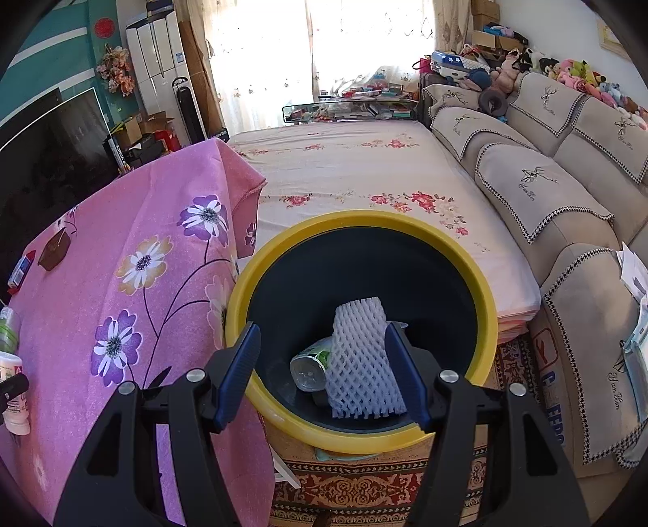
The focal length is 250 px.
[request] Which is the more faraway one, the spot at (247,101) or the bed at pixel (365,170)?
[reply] the spot at (247,101)
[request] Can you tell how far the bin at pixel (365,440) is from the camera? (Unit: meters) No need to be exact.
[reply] 0.13 meters
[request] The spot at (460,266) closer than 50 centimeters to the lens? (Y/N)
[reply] Y
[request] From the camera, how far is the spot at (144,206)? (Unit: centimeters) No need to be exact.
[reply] 26 centimeters
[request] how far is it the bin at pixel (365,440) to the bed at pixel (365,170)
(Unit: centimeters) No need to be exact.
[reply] 134 centimeters
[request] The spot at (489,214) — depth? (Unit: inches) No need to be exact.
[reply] 38 inches
